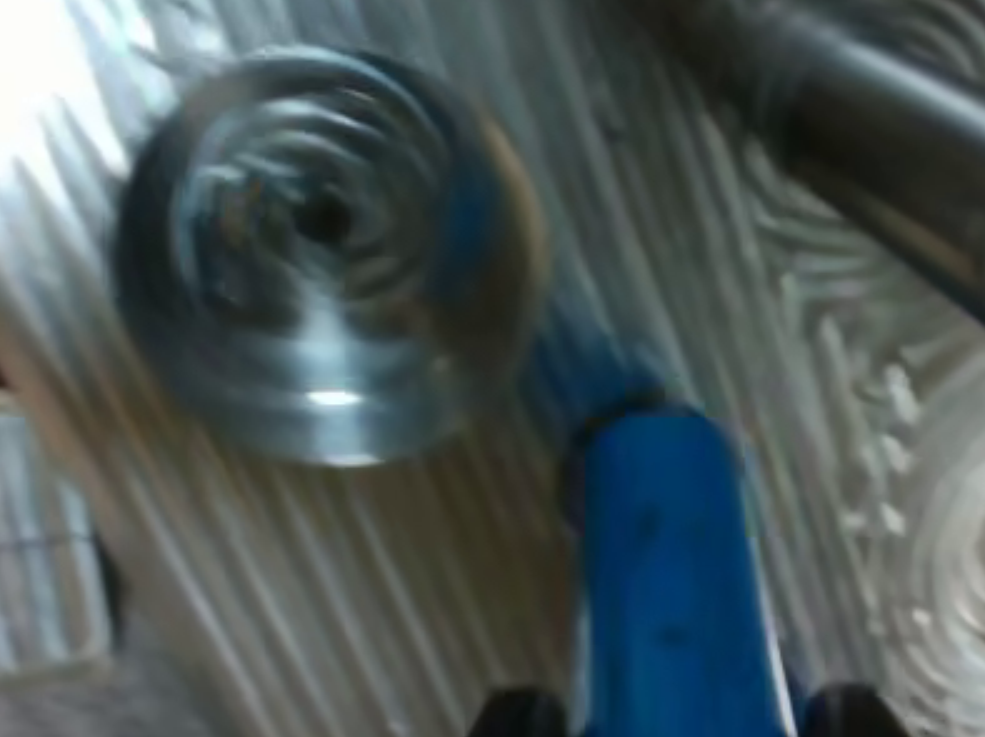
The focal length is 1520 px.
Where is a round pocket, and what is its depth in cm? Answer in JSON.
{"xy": [323, 251], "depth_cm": 15.0}
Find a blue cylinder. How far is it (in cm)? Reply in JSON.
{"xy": [673, 665], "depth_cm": 10.4}
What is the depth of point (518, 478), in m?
0.16
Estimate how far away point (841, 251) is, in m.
0.16
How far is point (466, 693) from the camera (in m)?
0.17
